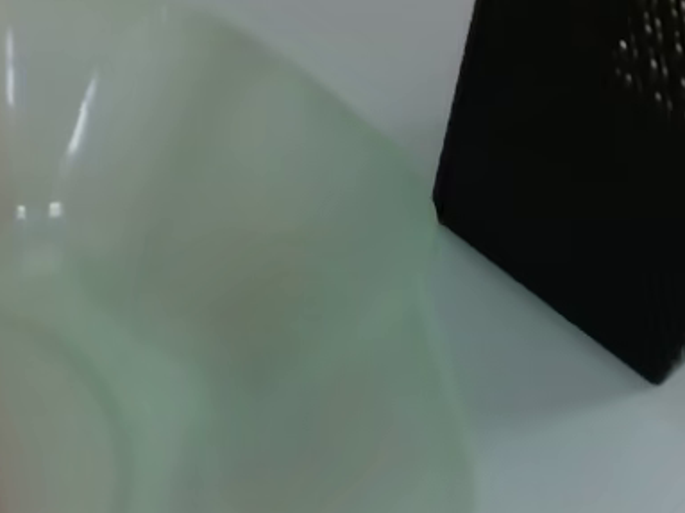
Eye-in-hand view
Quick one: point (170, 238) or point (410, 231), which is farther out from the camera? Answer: Point (170, 238)
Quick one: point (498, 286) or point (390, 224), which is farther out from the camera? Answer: Point (498, 286)
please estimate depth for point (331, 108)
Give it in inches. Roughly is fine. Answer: 9 inches
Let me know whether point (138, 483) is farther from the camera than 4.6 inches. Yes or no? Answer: Yes
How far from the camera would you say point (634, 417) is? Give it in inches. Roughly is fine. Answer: 10 inches
